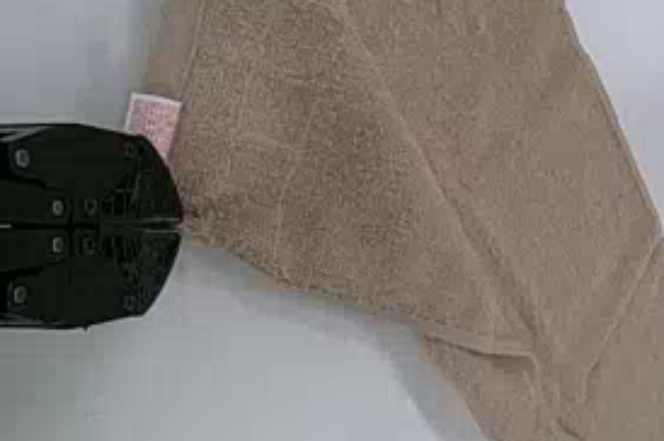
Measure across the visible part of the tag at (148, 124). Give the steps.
True size ≈ 1.8 cm
Edge pixels: (127, 119), (176, 131)
Apparent size = √((176 − 127)² + (131 − 119)²) = 50 px
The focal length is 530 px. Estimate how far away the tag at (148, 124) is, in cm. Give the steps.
Depth = focal length × true size / apparent size = 530 × 1.8 / 50 = 19.1 cm
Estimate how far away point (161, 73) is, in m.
0.198
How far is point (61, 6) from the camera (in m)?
0.180
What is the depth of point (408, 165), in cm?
25.4
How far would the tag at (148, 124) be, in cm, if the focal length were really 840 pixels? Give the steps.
Depth = focal length × true size / apparent size = 840 × 1.8 / 50 = 30.2 cm
